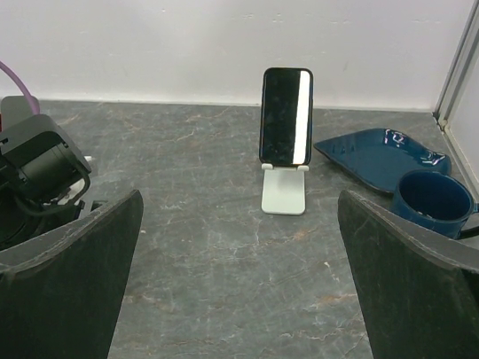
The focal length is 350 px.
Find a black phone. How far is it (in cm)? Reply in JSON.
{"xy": [285, 146], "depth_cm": 50.3}
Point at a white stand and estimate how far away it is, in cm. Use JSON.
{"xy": [283, 186], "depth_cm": 55.9}
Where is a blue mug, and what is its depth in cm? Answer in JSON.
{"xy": [428, 198], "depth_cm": 47.9}
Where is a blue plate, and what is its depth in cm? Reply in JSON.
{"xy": [378, 155], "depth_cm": 59.1}
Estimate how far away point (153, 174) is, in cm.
60.9
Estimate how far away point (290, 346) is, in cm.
38.2
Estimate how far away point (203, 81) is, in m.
0.782
